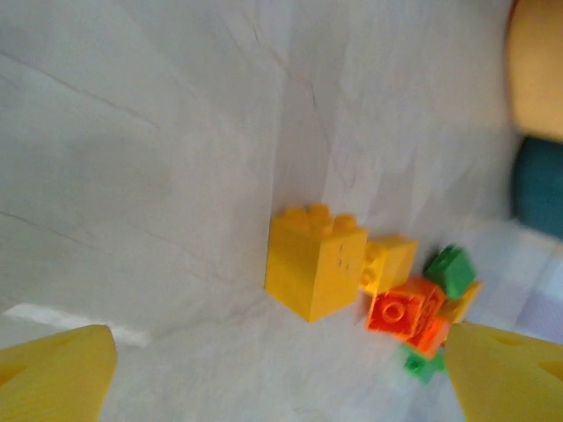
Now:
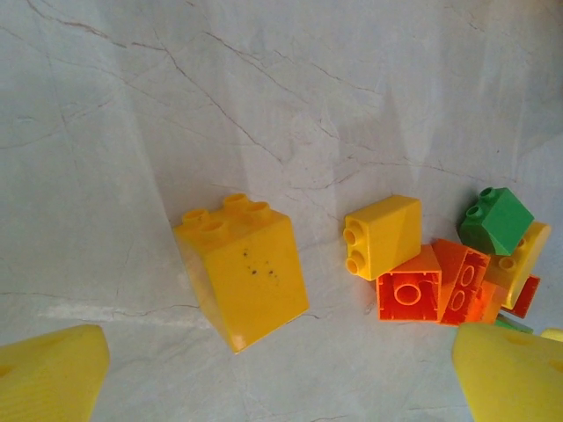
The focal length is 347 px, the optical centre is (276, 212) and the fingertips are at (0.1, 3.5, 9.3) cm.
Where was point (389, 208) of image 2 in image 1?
[397, 242]
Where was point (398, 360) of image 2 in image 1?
[361, 370]
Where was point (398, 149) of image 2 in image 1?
[407, 201]
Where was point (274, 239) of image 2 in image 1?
[356, 243]
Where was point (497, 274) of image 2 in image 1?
[444, 313]
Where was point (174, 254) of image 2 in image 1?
[264, 240]
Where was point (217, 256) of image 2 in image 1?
[327, 245]
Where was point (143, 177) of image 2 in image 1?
[269, 174]
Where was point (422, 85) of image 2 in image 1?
[432, 159]
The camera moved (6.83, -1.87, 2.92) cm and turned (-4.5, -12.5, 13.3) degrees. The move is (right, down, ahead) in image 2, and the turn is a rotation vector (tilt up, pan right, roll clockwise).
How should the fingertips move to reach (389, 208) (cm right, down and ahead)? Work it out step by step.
Same point in image 1: (397, 242)
Lens distortion: small
Without the rotation = (397, 242) rotated by (4.5, 12.5, -13.3) degrees = (491, 175)
Parallax in x = 491 - 389 = 102 px
Pixels from centre = 491 - 276 = 215 px
Depth = (focal length * move right - pixels from centre * move ahead) / parallax = (347 * 6.83 - 215 * 2.92) / 102 = (2370.01 - 627.8) / 102 = 1742.21 / 102 = 17.1 cm
Right of the camera = (x - centre x) * depth / focal length = (389 - 276) * 17.1 / 347 = 5.6 cm
Down from the camera = (y - centre y) * depth / focal length = (208 - 212) * 17.1 / 347 = -0.2 cm
Offset = (right, down, depth) - fingertips = (5.6, -0.2, 17.1) - (0.1, 3.5, 9.3) = (5.5, -3.7, 7.8) cm
Between the fingers? no
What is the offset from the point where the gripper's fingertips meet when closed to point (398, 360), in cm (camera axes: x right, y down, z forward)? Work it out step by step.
Same point in image 1: (361, 370)
Lens distortion: small
Without the rotation = (361, 370) rotated by (4.5, 12.5, -13.3) degrees = (477, 317)
Parallax in x = 477 - 398 = 79 px
Pixels from centre = 477 - 276 = 201 px
Depth = (focal length * move right - pixels from centre * move ahead) / parallax = (347 * 6.83 - 201 * 2.92) / 79 = (2370.01 - 586.92) / 79 = 1783.09 / 79 = 22.6 cm
Right of the camera = (x - centre x) * depth / focal length = (398 - 276) * 22.6 / 347 = 7.9 cm
Down from the camera = (y - centre y) * depth / focal length = (360 - 212) * 22.6 / 347 = 9.6 cm
Offset = (right, down, depth) - fingertips = (7.9, 9.6, 22.6) - (0.1, 3.5, 9.3) = (7.8, 6.1, 13.3) cm
Between the fingers? no
